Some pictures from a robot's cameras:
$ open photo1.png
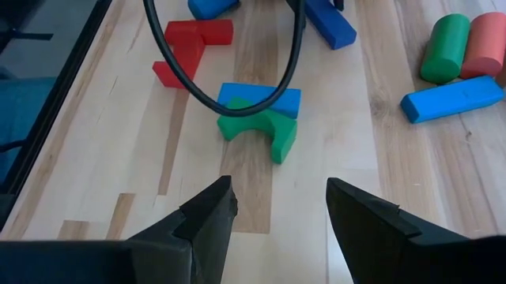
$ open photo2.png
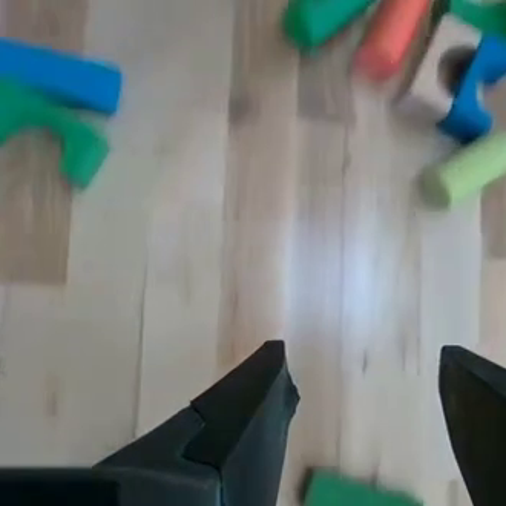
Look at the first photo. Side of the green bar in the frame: right.
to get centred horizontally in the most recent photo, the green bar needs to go left.
